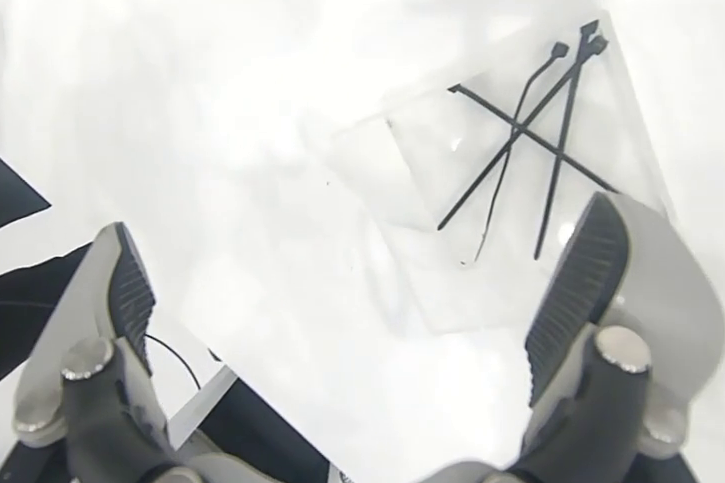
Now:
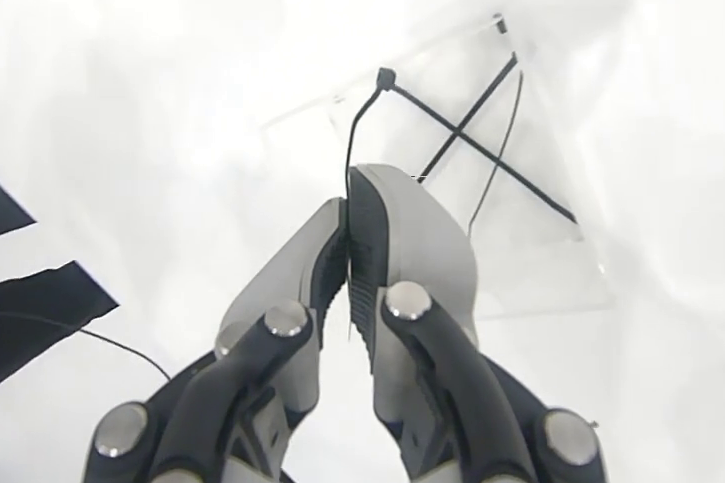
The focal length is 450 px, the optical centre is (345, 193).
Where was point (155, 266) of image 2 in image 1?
[185, 256]
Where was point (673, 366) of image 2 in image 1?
hidden
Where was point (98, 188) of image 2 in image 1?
[125, 180]
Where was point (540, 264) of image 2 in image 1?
hidden
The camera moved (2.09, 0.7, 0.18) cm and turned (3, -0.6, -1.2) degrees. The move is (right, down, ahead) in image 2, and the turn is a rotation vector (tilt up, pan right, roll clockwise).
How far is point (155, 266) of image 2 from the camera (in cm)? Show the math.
In image 1: (185, 256)
Lens distortion: small
With the camera's turn undone = (185, 256) rotated by (-3, 0.6, 1.2) degrees = (187, 277)
Shift in x = 187 - 155 = 32 px
Pixels from centre = 187 - 345 = -158 px
Depth = (focal length × move right - pixels from centre × move ahead) / shift = (450 × 2.09 - (-158) × 0.18) / 32 = (940.5 - (-28.44)) / 32 = 968.94 / 32 = 30.3 cm
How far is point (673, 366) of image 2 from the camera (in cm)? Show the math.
In image 1: hidden, so can't triangulate
Estimated depth ≈ 16.7 cm
